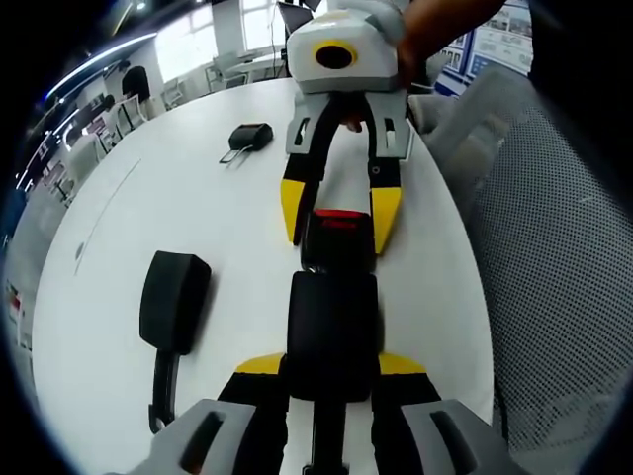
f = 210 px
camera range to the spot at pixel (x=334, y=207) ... 7.3 in
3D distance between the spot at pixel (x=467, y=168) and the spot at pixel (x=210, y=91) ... 193.8 in
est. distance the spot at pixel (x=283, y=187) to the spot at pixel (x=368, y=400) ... 6.3 in
